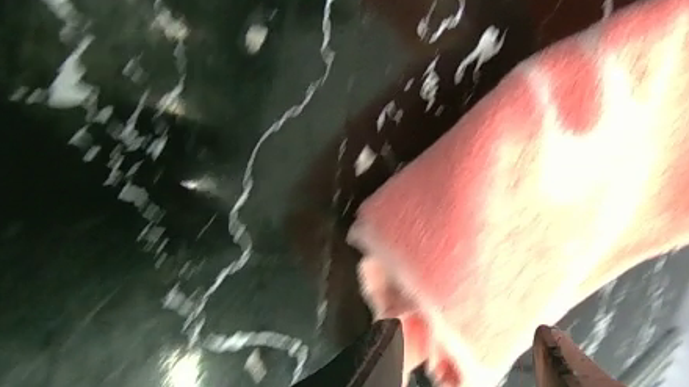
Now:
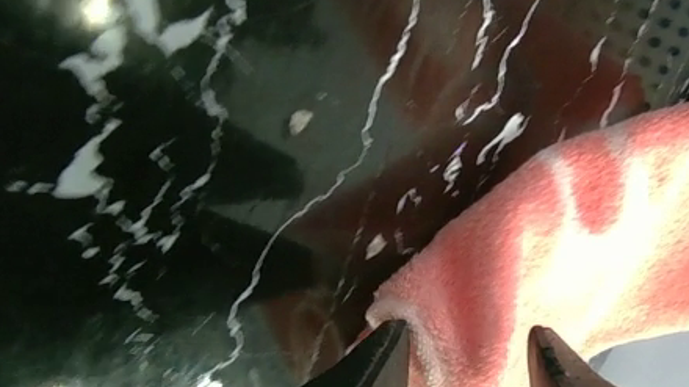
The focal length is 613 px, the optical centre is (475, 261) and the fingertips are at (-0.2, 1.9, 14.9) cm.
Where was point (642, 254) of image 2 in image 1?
[651, 159]
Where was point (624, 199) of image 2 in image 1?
[603, 98]
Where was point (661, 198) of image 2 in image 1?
[649, 94]
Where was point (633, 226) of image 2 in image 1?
[621, 125]
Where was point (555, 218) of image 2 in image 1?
[535, 119]
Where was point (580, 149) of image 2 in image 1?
[555, 55]
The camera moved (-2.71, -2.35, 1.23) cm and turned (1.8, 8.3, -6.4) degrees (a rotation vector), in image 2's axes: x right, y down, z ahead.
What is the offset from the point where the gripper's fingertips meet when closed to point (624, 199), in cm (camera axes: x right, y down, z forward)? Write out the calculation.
Match in image 1: (603, 98)
Lens distortion: small
Corrected for the turn = (603, 98) rotated by (-1.8, -8.3, 6.4) degrees = (528, 132)
Parallax in x = 528 - 624 = -96 px
Pixels from centre = 528 - 475 = 53 px
Depth = (focal length × move right - pixels from centre × move ahead) / parallax = (613 × (-2.71) - 53 × 1.23) / (-96) = (-1661.23 - 65.19) / (-96) = -1726.42 / (-96) = 18.0 cm
Right of the camera = (x - centre x) × depth / focal length = (624 - 475) × 18.0 / 613 = 4.4 cm
Down from the camera = (y - centre y) × depth / focal length = (199 - 261) × 18.0 / 613 = -1.8 cm
Offset = (right, down, depth) - fingertips = (4.4, -1.8, 18.0) - (-0.2, 1.9, 14.9) = (4.6, -3.7, 3.1) cm
Would closing now pinch that exact spot? no
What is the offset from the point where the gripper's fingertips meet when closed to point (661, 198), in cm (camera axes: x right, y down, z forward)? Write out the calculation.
Match in image 1: (649, 94)
Lens distortion: small
Corrected for the turn = (649, 94) rotated by (-1.8, -8.3, 6.4) degrees = (571, 134)
Parallax in x = 571 - 661 = -90 px
Pixels from centre = 571 - 475 = 96 px
Depth = (focal length × move right - pixels from centre × move ahead) / parallax = (613 × (-2.71) - 96 × 1.23) / (-90) = (-1661.23 - 118.08) / (-90) = -1779.31 / (-90) = 19.8 cm
Right of the camera = (x - centre x) × depth / focal length = (661 - 475) × 19.8 / 613 = 6.0 cm
Down from the camera = (y - centre y) × depth / focal length = (198 - 261) × 19.8 / 613 = -2.0 cm
Offset = (right, down, depth) - fingertips = (6.0, -2.0, 19.8) - (-0.2, 1.9, 14.9) = (6.2, -3.9, 4.9) cm
Would closing now pinch that exact spot? no
